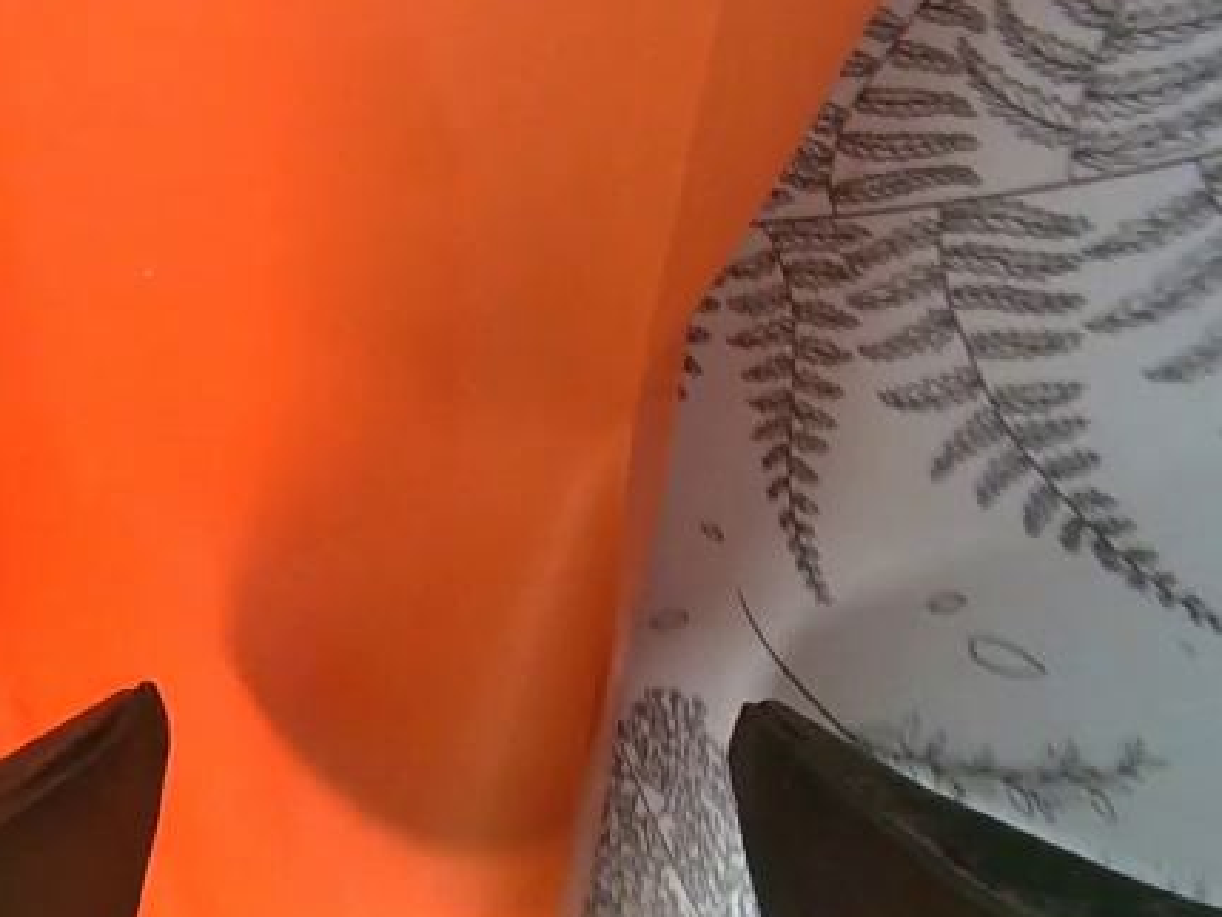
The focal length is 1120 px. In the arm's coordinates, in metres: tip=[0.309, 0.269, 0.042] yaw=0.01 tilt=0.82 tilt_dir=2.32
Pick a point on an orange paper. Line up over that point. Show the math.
Orange paper: at (303, 226)
Going straight down, the gripper lands at: (526, 677)
Error right in the picture ≈ -0.037 m
Error up in the picture ≈ 0.063 m
Picture right, in the arm's axes = (cos(yaw), sin(yaw)) = (cos(0.01), sin(0.01)) = (1.000, 0.010)
Picture up, in the arm's axes = (-sin(yaw), cos(yaw)) = (-0.010, 1.000)
Move = error right × picture right + error up × picture up = -0.037 × (1.000, 0.010) + 0.063 × (-0.010, 1.000) = (-0.038, 0.063) m
New position = tip + move = (0.309, 0.269) + (-0.038, 0.063) = (0.271, 0.332) m
Length of the move = √((-0.038)² + 0.063²) = 0.074 m
Lined up to begin with (within 0.02 m)? 0.074 ≥ 0.02, so no
